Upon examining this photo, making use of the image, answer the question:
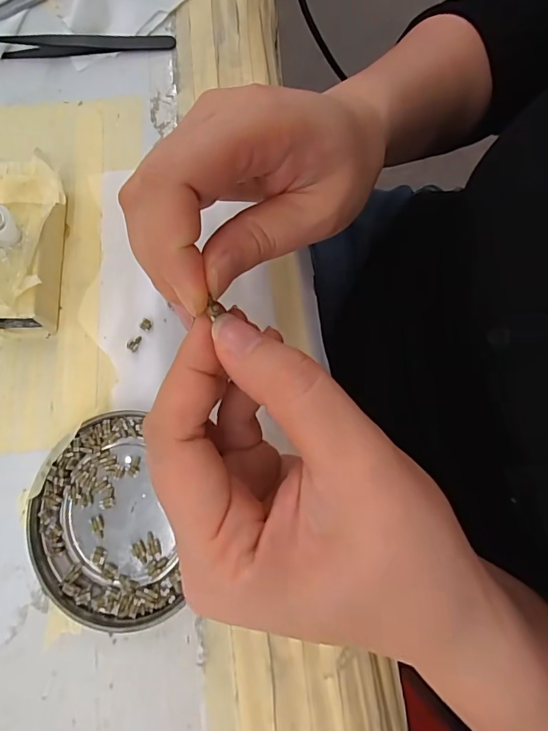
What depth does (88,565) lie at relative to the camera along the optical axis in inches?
7.97

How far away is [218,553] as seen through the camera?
0.437ft

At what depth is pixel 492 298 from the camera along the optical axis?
0.890 feet

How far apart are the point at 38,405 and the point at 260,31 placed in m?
0.255

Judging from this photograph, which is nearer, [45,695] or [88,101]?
[45,695]

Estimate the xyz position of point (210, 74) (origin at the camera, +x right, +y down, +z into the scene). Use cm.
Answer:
(-3.7, -17.4, 23.4)

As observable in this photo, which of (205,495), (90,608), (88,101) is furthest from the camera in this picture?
(88,101)

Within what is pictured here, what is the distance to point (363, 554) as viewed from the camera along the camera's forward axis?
5.39 inches

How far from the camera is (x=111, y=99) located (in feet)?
0.733

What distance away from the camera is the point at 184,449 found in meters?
0.135

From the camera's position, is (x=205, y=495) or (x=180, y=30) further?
(x=180, y=30)

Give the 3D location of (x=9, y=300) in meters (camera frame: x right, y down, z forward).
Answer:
(-0.113, -0.027, 0.173)

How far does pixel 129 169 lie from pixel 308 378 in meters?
0.169

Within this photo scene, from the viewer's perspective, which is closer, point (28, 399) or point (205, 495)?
point (205, 495)

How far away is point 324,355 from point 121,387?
0.328 feet

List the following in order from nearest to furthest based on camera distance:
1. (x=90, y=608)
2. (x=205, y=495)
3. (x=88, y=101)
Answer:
(x=205, y=495) < (x=90, y=608) < (x=88, y=101)

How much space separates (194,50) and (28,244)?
0.161m

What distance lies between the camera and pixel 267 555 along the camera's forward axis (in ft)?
0.444

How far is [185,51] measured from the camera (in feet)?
0.765

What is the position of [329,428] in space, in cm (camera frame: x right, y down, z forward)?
(1.3, 1.4, 13.0)

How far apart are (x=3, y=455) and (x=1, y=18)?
262 mm

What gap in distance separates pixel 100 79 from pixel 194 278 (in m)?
0.192

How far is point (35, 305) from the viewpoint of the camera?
0.591 feet
